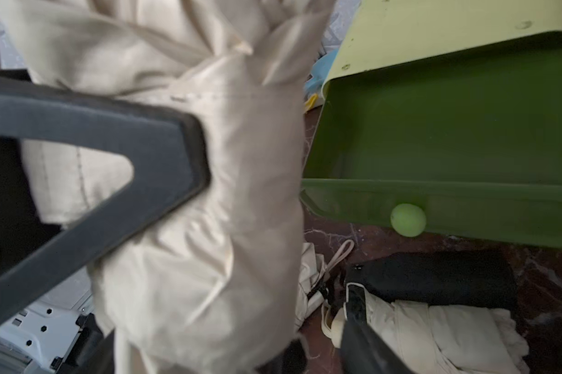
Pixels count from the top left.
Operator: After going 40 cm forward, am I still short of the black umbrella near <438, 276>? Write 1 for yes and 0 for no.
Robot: 0
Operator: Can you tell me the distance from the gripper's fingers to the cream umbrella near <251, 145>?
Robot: 2.4 in.
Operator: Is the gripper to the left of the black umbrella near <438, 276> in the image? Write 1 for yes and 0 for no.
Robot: 1
